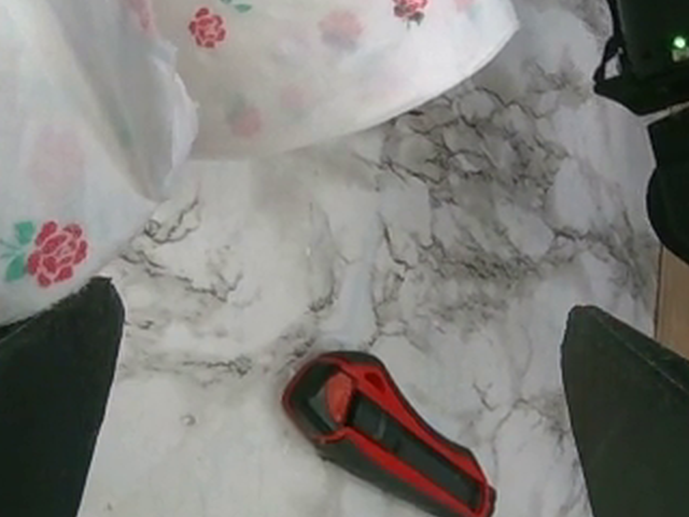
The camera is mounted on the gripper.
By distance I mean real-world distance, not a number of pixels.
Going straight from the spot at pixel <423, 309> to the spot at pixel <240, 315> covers 12.0cm.
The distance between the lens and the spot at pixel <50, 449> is 12.9cm.
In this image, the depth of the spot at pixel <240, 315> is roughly 29.0cm.
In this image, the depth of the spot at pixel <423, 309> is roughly 38.6cm.
